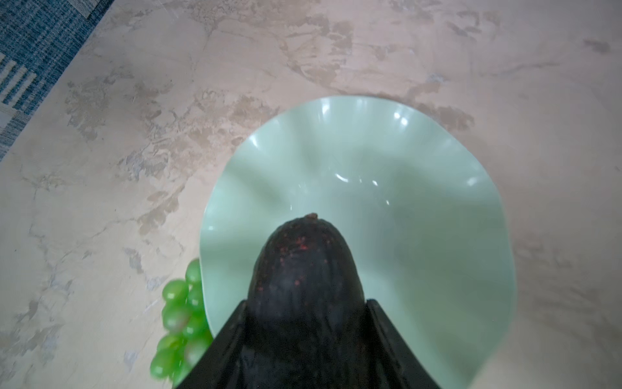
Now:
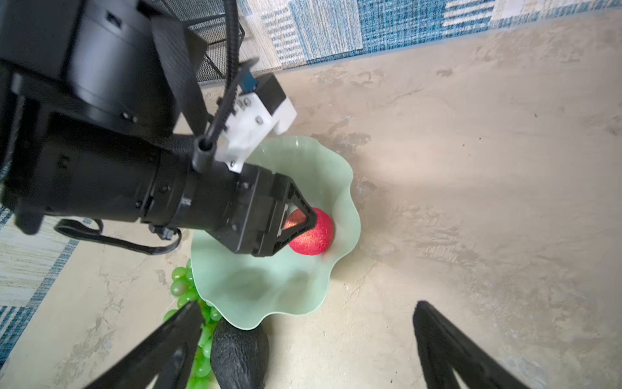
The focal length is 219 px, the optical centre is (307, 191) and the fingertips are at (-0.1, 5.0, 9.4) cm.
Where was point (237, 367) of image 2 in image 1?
out of view
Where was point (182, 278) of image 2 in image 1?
[180, 297]
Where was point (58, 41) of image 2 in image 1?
out of view
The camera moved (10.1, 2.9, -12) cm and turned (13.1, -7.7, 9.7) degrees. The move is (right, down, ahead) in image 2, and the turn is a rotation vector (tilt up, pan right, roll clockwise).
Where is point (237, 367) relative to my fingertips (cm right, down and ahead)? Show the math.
In image 1: out of view, so can't triangulate
Depth by eye ≈ 21.8 cm
Right of the camera ≈ -7.0 cm
Down from the camera ≈ 16.4 cm
Offset = (right, down, depth) − fingertips = (-7.0, 16.4, 21.8) − (-0.1, 5.0, 9.4) = (-6.9, 11.4, 12.4) cm
Between the fingers? no
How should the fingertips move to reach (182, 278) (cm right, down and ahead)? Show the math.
In image 1: (180, 297)
Lens distortion: small
Corrected for the turn = (180, 297) rotated by (-13.1, 7.7, -9.7) degrees = (225, 378)
Parallax in y = 378 − 278 = 100 px
Pixels from centre = 378 − 191 = 187 px
Depth = (focal length × move down − pixels from centre × move ahead) / parallax = (219 × 2.9 − 187 × (-12)) / 100 = (635.1 − (-2244)) / 100 = 2879.1 / 100 = 28.8 cm
Right of the camera ≈ -16.5 cm
Down from the camera ≈ 10.6 cm
Offset = (right, down, depth) − fingertips = (-16.5, 10.6, 28.8) − (-0.1, 5.0, 9.4) = (-16.4, 5.6, 19.4) cm
Between the fingers? no
